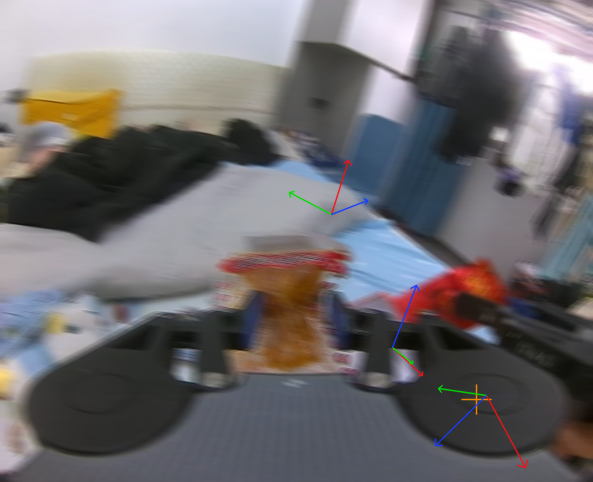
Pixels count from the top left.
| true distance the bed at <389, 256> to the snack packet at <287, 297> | 0.8 meters. |
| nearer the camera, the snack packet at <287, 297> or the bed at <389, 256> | The snack packet. |
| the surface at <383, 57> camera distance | 1.6 meters. |
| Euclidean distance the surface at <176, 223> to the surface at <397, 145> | 1.5 meters. |
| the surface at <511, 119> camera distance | 1.1 meters. |
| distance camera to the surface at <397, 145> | 1.7 meters. |
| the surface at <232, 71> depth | 1.6 meters. |
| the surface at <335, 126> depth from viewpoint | 2.0 meters. |
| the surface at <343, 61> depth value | 1.8 meters. |
